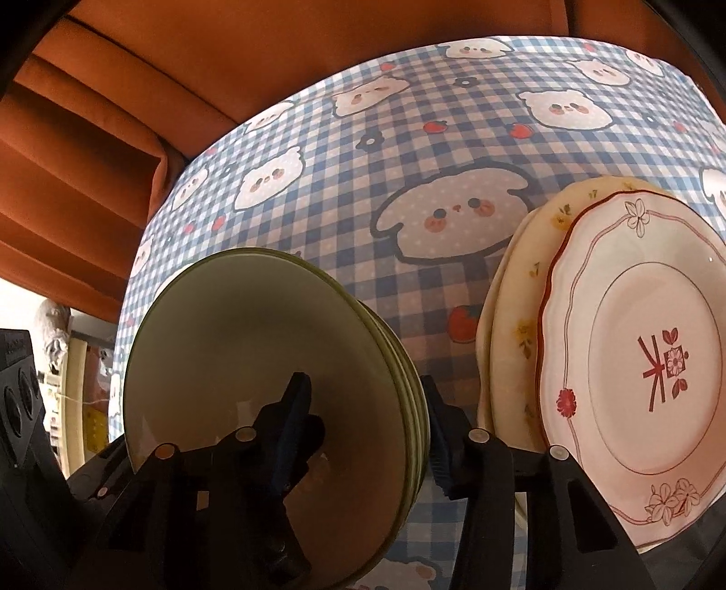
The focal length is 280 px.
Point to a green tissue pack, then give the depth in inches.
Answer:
I don't see any green tissue pack in this image.
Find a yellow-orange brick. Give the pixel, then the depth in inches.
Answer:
I don't see the yellow-orange brick anywhere in the frame.
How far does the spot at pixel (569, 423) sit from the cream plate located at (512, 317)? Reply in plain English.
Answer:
The distance from the cream plate located at (512, 317) to the spot at pixel (569, 423) is 2.0 inches.
